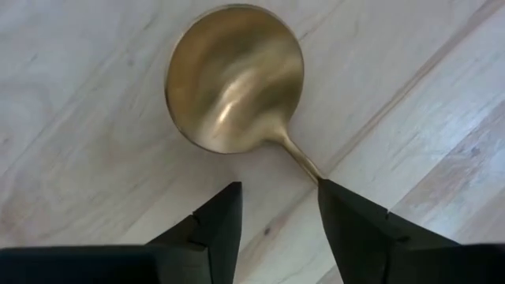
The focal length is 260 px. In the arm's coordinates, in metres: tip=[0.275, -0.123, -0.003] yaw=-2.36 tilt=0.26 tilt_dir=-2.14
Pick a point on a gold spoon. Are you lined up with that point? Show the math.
Gold spoon: pixel (234, 79)
Where the gripper would land: (272, 180)
Gap right in the picture ≈ -0.016 m
Gap up in the picture ≈ 0.045 m
Picture right, in the arm's axes = (cos(yaw), sin(yaw)) = (cos(-2.36), sin(-2.36)) = (-0.710, -0.704)
Picture up, in the arm's axes = (-sin(yaw), cos(yaw)) = (0.704, -0.710)
Move = gap right · picture right + gap up · picture up = -0.016 · (-0.710, -0.704) + 0.045 · (0.704, -0.710) = (0.043, -0.021) m
Target = tip + move = (0.275, -0.123) + (0.043, -0.021) = (0.318, -0.144) m
Length of the move = √(0.043² + (-0.021)²) = 0.048 m
Lined up (within 0.02 m)? 0.048 ≥ 0.02, so no
